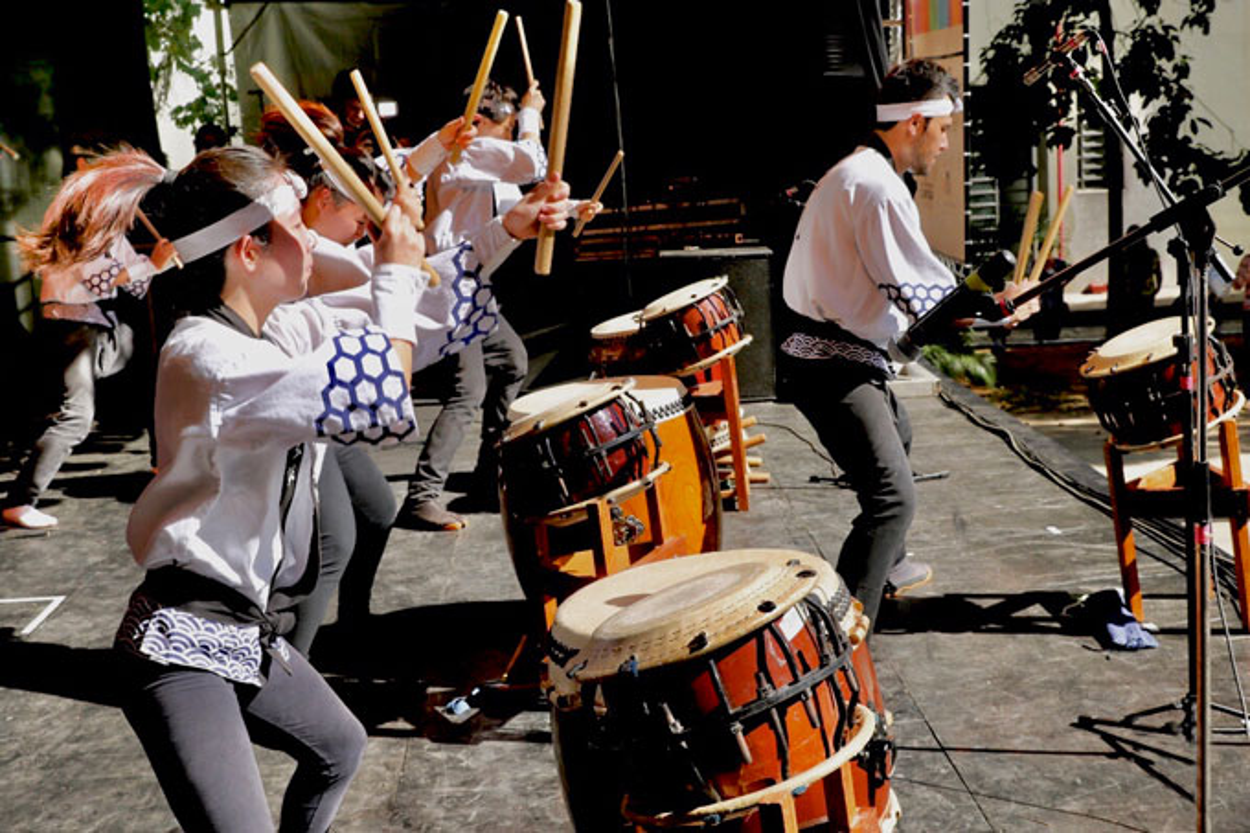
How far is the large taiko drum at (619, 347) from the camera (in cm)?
621.1
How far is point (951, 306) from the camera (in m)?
3.215
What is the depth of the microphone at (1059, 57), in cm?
337.5
